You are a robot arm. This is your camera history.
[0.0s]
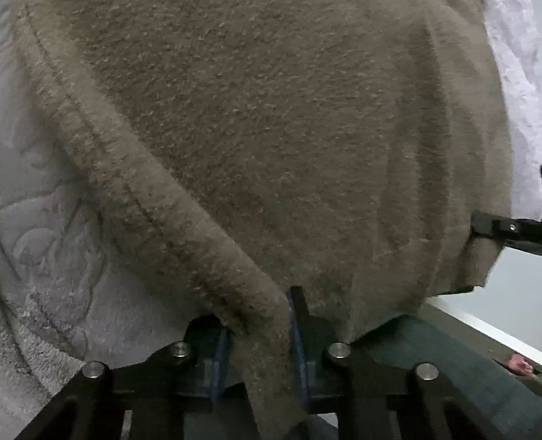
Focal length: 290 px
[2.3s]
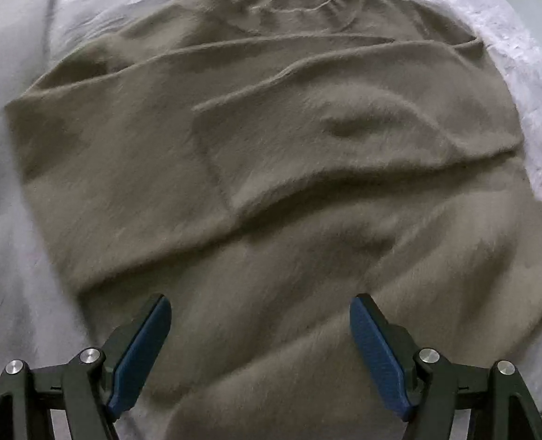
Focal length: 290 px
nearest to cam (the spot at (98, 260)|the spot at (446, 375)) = The spot at (446, 375).
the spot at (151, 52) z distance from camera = 7 in.
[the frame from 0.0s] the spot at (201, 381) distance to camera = 3 in.
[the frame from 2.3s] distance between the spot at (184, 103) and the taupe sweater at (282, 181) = 3 in.
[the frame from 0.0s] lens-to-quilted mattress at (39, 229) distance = 3 in.
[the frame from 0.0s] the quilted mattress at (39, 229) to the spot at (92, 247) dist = 1 in.
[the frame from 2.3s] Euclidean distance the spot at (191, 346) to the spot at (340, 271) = 4 in.
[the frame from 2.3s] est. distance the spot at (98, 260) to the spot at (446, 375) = 7 in.
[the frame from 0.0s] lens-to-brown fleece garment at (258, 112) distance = 4 in.
